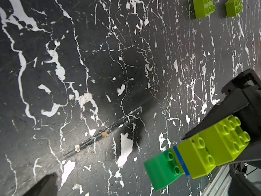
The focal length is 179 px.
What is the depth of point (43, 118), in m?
0.162
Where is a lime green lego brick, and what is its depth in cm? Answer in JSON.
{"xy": [227, 136], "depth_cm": 16.6}
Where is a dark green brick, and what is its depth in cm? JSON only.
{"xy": [163, 170], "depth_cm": 18.1}
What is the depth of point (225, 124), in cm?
17.1
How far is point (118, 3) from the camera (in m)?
0.204
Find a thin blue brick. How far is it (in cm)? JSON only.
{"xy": [184, 168], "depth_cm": 17.3}
